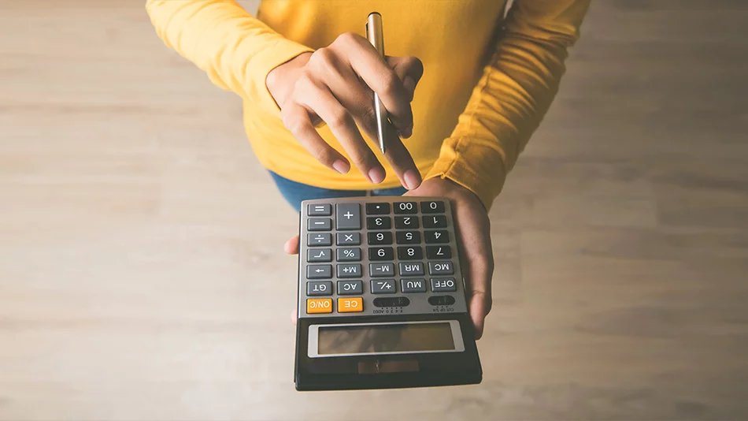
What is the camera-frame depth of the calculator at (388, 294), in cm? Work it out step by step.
Opposite edges: (388, 197), (388, 388)
Physical size across the view ≈ 14.8 cm
Size in the image = 388 − 197 = 191 px
Focal length ≈ 560 px
Distance = focal length × physical size / size in the image = 560 × 14.8 / 191 = 43.4 cm
